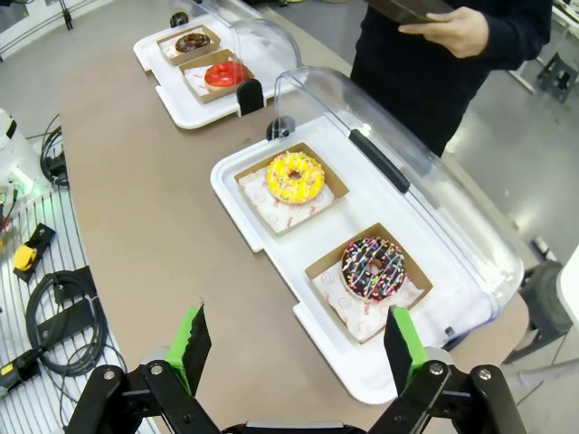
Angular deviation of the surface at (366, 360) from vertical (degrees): 90
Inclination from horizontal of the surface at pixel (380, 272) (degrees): 3
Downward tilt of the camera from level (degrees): 61
